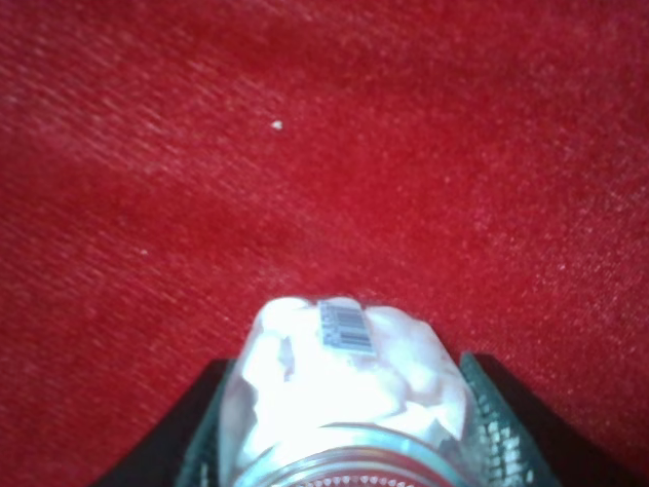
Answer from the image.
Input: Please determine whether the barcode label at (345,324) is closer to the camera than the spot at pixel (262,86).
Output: Yes.
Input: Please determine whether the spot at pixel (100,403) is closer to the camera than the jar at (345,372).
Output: No.
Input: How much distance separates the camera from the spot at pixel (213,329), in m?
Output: 0.150 meters.
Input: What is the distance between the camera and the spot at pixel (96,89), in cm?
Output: 14.4 centimeters.
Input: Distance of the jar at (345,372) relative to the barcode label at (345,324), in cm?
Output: 1.9 centimeters.
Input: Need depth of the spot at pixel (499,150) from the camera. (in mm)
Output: 138 millimeters.
